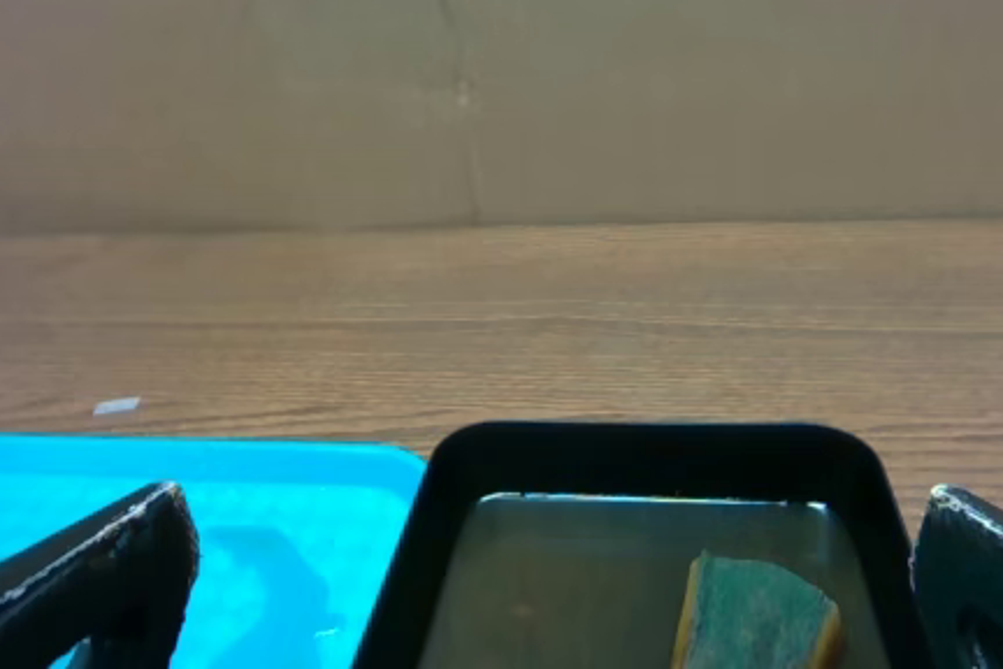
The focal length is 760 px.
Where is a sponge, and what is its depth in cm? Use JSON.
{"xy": [760, 621], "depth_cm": 24.9}
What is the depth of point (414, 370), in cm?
46.3
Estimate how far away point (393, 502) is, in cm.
35.5
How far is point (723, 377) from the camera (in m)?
0.428
